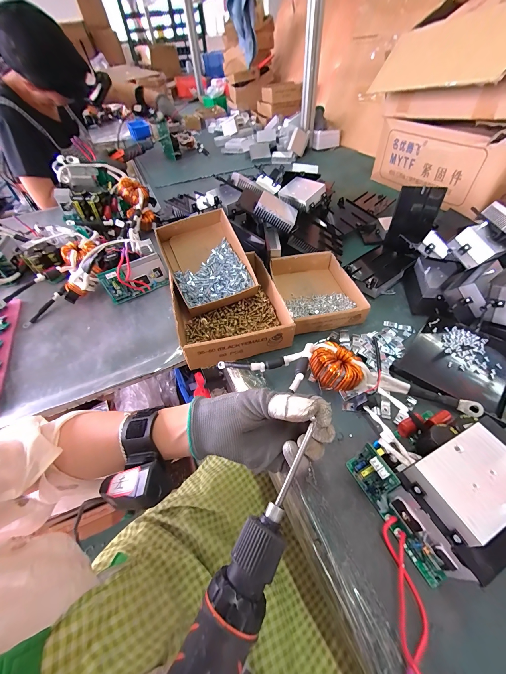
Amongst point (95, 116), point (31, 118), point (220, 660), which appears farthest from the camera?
point (95, 116)

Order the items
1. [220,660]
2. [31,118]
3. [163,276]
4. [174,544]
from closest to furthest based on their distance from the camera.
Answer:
[220,660], [174,544], [163,276], [31,118]

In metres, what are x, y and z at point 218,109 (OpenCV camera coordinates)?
(-0.199, -1.309, 1.506)

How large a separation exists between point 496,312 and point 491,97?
1.495 feet

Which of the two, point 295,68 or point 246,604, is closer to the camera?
point 246,604

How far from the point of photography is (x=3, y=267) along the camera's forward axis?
596mm

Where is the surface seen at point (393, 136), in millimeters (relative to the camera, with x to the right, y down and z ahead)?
(386, -551, 717)

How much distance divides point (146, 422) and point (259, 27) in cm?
186.6

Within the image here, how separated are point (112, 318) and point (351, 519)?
51.0 centimetres

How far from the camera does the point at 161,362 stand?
429 mm

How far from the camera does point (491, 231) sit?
45.7cm

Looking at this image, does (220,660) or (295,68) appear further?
(295,68)

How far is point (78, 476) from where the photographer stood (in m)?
0.29

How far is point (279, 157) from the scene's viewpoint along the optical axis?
1005 millimetres

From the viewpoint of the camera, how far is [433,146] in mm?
639

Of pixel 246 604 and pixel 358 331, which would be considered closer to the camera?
pixel 246 604

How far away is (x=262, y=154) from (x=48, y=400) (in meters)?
1.11

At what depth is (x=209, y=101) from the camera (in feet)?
5.54

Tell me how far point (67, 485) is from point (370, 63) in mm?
1440

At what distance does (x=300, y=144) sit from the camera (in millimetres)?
990

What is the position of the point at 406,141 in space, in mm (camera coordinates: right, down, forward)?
(404, -517, 691)

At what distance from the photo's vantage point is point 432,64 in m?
0.60

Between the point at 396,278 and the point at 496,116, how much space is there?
1.205 feet
